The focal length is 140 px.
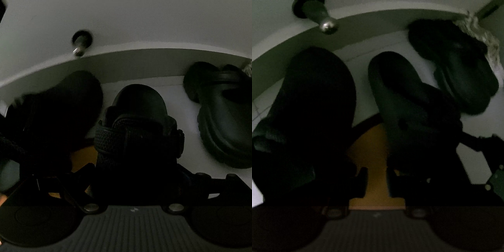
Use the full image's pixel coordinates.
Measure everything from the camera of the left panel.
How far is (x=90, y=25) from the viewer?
21.8 centimetres

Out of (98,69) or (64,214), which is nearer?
(64,214)

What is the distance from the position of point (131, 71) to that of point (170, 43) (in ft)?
0.354

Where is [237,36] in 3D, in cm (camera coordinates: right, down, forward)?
(27.8, -23.8, 23.2)

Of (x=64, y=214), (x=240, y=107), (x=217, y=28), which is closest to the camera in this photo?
(x=64, y=214)

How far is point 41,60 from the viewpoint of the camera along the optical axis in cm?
25.0

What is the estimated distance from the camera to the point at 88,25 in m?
0.216

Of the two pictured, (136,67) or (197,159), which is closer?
(197,159)

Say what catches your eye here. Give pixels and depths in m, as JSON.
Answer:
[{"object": "white cabinet", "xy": [156, 29], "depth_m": 0.237}, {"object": "metal knob", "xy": [78, 50], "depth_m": 0.222}, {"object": "black strap sandal", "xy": [136, 124], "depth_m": 0.114}]

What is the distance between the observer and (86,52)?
0.255 m

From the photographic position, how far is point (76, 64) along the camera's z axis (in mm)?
265

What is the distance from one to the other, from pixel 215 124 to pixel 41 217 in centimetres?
23.2

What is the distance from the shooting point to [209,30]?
232 mm

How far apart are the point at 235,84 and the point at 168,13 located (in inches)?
7.26

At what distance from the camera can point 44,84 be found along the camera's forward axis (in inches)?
11.18

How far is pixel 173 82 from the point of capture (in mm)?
313

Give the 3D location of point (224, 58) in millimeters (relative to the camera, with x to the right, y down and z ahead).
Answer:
(246, -179, 276)

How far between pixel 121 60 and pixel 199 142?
22.1cm
